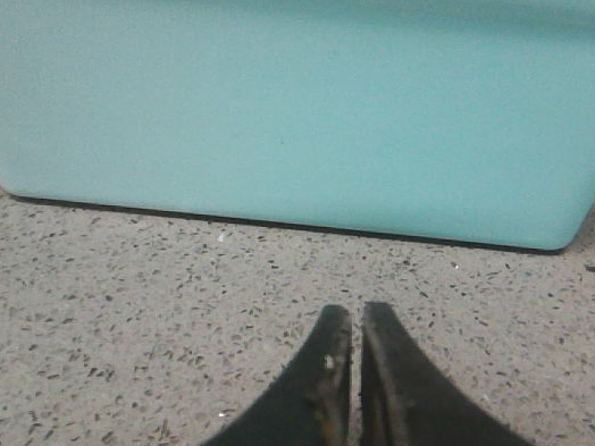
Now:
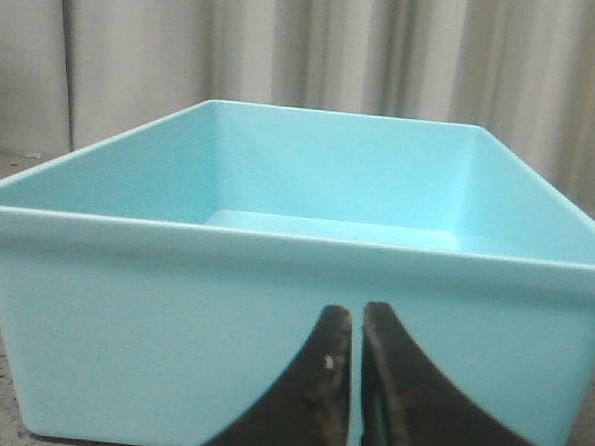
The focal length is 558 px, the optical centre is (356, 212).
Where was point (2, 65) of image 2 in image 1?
out of view
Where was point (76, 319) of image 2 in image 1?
[30, 56]
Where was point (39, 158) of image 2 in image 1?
out of view
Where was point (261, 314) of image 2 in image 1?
[248, 51]
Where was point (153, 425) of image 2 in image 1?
[140, 184]
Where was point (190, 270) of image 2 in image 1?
out of view
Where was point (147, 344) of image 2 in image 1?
[118, 88]
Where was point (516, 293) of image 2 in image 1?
[560, 20]
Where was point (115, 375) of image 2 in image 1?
[88, 126]
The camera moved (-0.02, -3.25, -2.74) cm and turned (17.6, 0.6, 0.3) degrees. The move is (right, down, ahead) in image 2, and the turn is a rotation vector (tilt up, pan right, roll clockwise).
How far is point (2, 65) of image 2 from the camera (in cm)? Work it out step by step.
Match in image 1: out of view, so can't triangulate
Depth ≈ 63.2 cm
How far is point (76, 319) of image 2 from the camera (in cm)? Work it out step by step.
Match in image 1: (30, 56)
Lens distortion: small
Without the rotation = (30, 56) rotated by (-17.6, -0.6, -0.3) degrees = (34, 233)
Disparity in y = 233 - 319 = -86 px
Pixels from centre = 233 - 212 = 21 px
Depth = (focal length * move down - pixels from centre * move ahead) / disparity = (558 * (-3.25) - 21 * (-2.74)) / (-86) = (-1813.5 - (-57.54)) / (-86) = -1755.96 / (-86) = 20.4 cm
